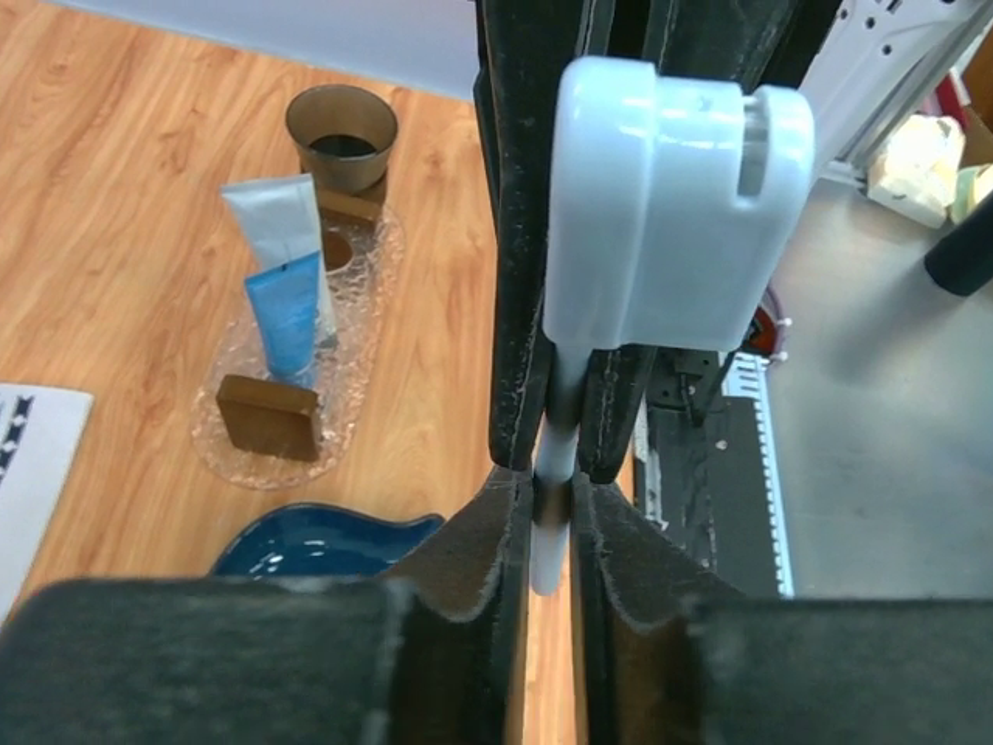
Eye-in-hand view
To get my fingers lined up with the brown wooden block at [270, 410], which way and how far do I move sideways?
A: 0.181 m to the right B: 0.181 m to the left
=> B
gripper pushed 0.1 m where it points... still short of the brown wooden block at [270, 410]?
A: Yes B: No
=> A
